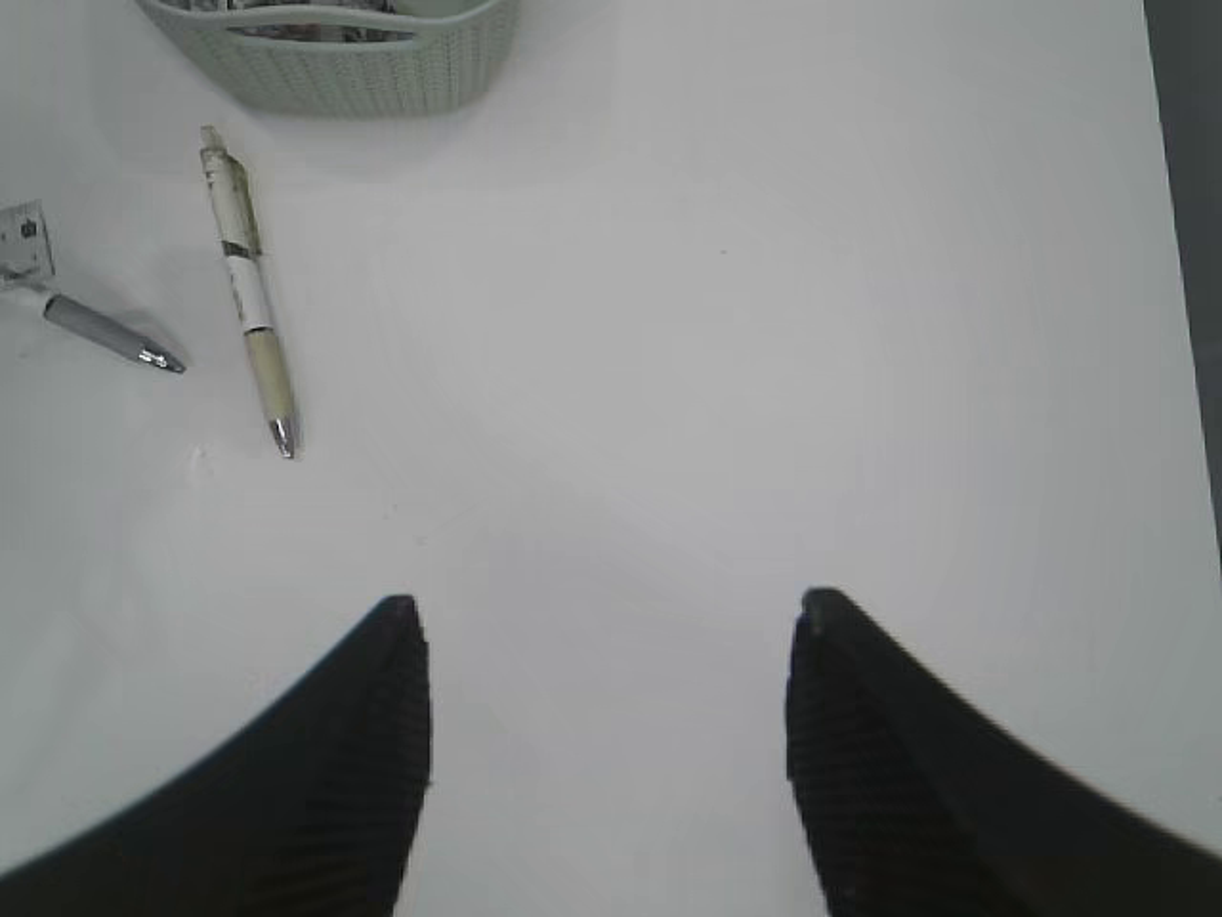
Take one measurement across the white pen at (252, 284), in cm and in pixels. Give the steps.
Physical size ≈ 15.0 cm
Opposite edges: (215, 128), (293, 457)
Apparent size = √((293 - 215)² + (457 - 128)²) = 338 px
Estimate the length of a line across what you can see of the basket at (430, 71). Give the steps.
Physical size ≈ 12.4 cm
Opposite edges: (189, 59), (505, 59)
Apparent size = 505 - 189 = 316 px
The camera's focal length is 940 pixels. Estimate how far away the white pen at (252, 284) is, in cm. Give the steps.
Distance from the camera = focal length × physical size / apparent size = 940 × 15.0 / 338 = 41.7 cm
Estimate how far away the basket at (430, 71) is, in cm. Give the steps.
Distance from the camera = focal length × physical size / apparent size = 940 × 12.4 / 316 = 36.9 cm
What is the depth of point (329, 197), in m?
0.417
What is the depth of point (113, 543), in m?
0.382
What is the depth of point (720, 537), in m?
0.409
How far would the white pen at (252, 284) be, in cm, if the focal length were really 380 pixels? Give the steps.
Distance from the camera = focal length × physical size / apparent size = 380 × 15.0 / 338 = 16.9 cm
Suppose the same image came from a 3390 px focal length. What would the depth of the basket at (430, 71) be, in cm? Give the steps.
Distance from the camera = focal length × physical size / apparent size = 3390 × 12.4 / 316 = 133.0 cm
